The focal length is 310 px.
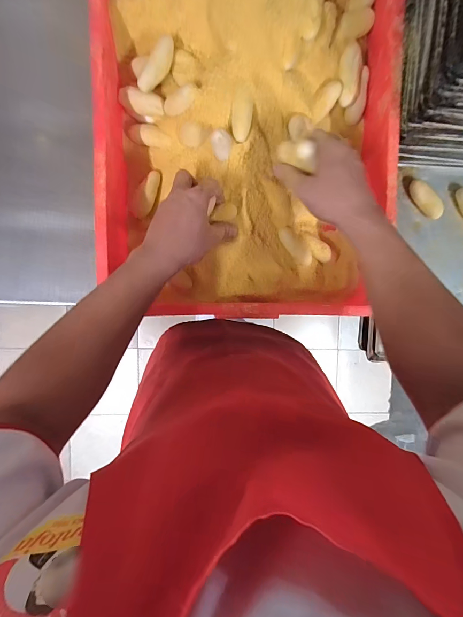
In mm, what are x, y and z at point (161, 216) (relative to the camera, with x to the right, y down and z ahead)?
(-87, -114, 387)

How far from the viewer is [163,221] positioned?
38.0 centimetres

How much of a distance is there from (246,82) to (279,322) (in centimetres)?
111.9

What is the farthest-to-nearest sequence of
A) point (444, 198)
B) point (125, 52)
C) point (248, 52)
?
point (444, 198), point (125, 52), point (248, 52)

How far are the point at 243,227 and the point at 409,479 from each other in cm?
36.3

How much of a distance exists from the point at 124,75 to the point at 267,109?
22.7 cm

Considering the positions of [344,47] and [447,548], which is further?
[344,47]

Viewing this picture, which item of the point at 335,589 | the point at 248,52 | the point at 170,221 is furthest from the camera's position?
the point at 248,52

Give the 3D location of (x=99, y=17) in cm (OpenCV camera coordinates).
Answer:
(-17.5, -38.5, 41.3)

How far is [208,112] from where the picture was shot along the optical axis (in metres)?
0.424

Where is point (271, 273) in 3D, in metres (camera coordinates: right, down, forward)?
(0.062, -0.055, 0.489)

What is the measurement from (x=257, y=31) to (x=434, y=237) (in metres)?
0.430

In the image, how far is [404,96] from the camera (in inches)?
17.35

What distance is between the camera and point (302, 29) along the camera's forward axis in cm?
41.2

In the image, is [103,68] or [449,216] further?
[449,216]

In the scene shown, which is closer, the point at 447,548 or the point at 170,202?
the point at 447,548

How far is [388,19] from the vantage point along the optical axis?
1.447 ft

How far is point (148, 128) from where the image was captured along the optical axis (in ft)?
1.534

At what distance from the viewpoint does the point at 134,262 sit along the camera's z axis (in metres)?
0.354

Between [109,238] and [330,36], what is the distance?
1.409ft

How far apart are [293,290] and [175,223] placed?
0.227m

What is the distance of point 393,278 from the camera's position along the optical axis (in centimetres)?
32.3

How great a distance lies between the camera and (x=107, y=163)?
0.428 m
